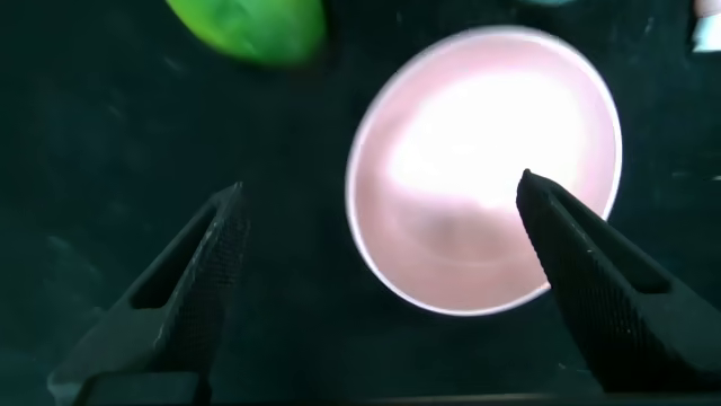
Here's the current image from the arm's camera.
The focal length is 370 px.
* **the spot at pixel (x=339, y=275) z distance from camera:** 26.7 centimetres
* **the spot at pixel (x=339, y=275) to the spot at pixel (x=131, y=38) straight line:** 19.6 centimetres
* **sensor-to-spot at pixel (x=33, y=228) distance:** 22.2 centimetres
* **the spot at pixel (x=327, y=29) z-depth:** 21.8 centimetres
* **the spot at pixel (x=267, y=355) camera depth:** 27.7 centimetres
* **the spot at pixel (x=594, y=191) range from camera:** 20.6 centimetres
* **real distance the spot at pixel (x=594, y=191) to the spot at pixel (x=204, y=358):** 21.5 centimetres
* **closer: the spot at pixel (x=131, y=38) or the spot at pixel (x=204, y=358):** the spot at pixel (x=204, y=358)
